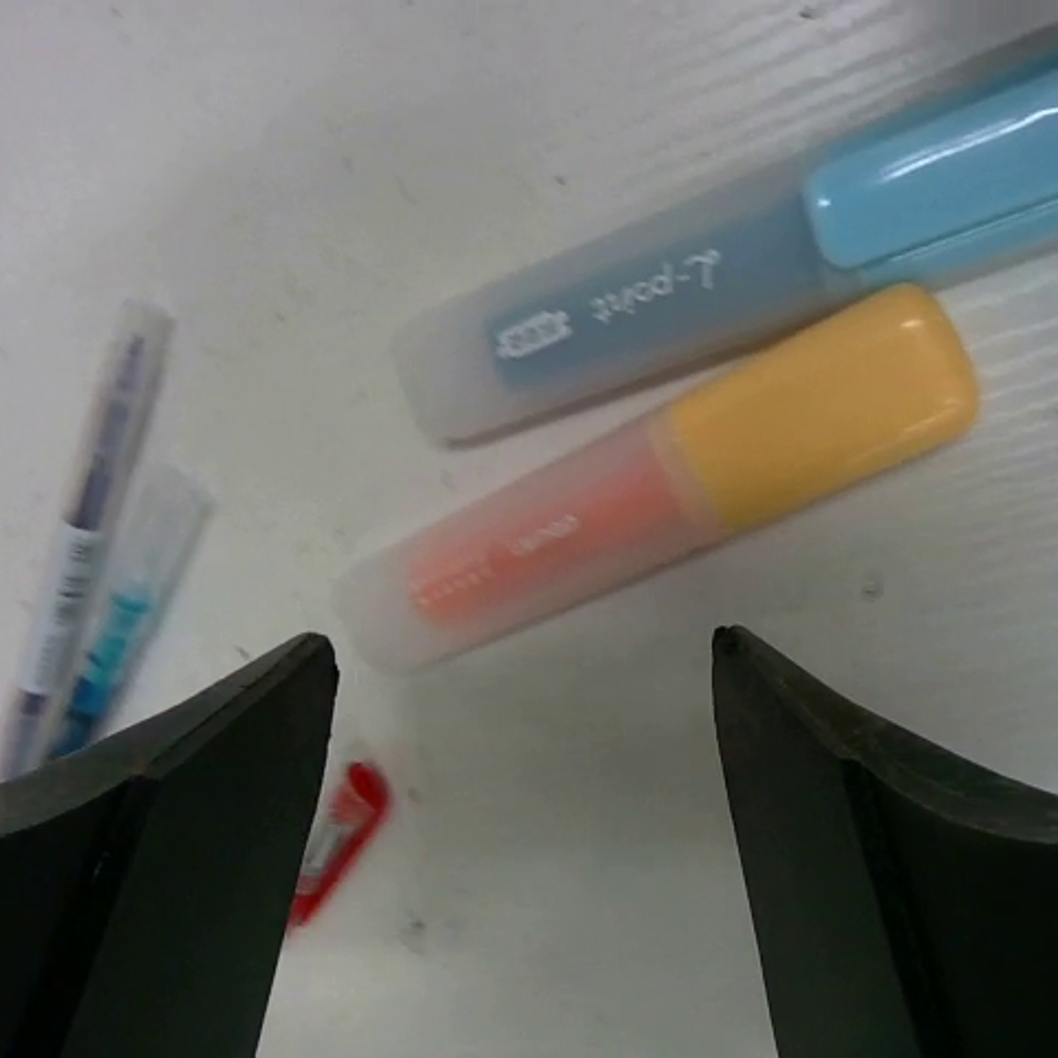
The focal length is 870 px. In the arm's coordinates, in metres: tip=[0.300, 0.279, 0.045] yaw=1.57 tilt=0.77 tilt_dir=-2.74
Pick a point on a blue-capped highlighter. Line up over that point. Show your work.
Blue-capped highlighter: at (792, 221)
Spot straight below the gripper: (558, 621)
Offset right in the image ≈ 0.042 m
Offset up in the image ≈ 0.067 m
Image right, in the arm's axes = (cos(yaw), sin(yaw)) = (cos(1.57), sin(1.57)) = (0.001, 1.000)
Image up, in the arm's axes = (-sin(yaw), cos(yaw)) = (-1.000, 0.001)
Move = offset right × image right + offset up × image up = 0.042 × (0.001, 1.000) + 0.067 × (-1.000, 0.001) = (-0.067, 0.042) m
Target = tip + move = (0.300, 0.279) + (-0.067, 0.042) = (0.233, 0.321) m
Length of the move = √((-0.067)² + 0.042²) = 0.079 m
Lined up before the move (within 0.02 m)? 0.079 ≥ 0.02, so no
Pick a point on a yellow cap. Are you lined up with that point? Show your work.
Yellow cap: at (827, 411)
Spot straight below the gripper: (558, 621)
Offset right in the image ≈ 0.048 m
Offset up in the image ≈ 0.040 m
Image right, in the arm's axes = (cos(yaw), sin(yaw)) = (cos(1.57), sin(1.57)) = (0.001, 1.000)
Image up, in the arm's axes = (-sin(yaw), cos(yaw)) = (-1.000, 0.001)
Move = offset right × image right + offset up × image up = 0.048 × (0.001, 1.000) + 0.040 × (-1.000, 0.001) = (-0.040, 0.048) m
Target = tip + move = (0.300, 0.279) + (-0.040, 0.048) = (0.260, 0.327) m
Length of the move = √((-0.040)² + 0.048²) = 0.062 m
Lined up (within 0.02 m)? 0.062 ≥ 0.02, so no
